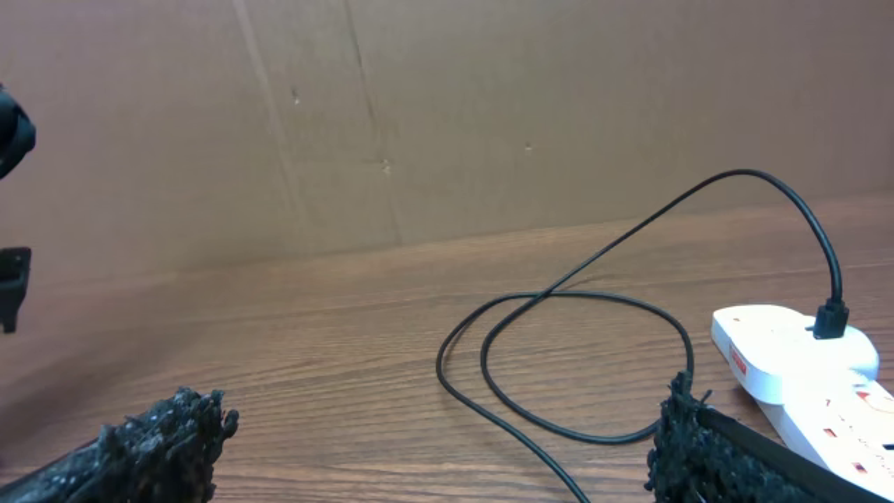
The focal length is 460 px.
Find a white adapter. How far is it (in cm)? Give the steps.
Pixel: (808, 376)
Endpoints: (776, 428), (876, 352)
Size in pixels = sqrt((876 - 776)^2 + (428 - 352)^2) = 126 px
Physical size: about 7.0 cm
Depth = focal length * physical size / size in pixels = 460 * 7.0 / 126 = 25.6 cm
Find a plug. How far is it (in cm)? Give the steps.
Pixel: (833, 313)
Endpoints: (827, 338), (836, 300)
Size in pixels = sqrt((836 - 827)^2 + (338 - 300)^2) = 39 px
Physical size: about 2.4 cm
Depth = focal length * physical size / size in pixels = 460 * 2.4 / 39 = 28.3 cm
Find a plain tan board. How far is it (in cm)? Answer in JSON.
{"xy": [566, 106], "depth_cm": 56.3}
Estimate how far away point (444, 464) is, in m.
0.310
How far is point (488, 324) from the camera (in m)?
0.448
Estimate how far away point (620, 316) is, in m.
0.422
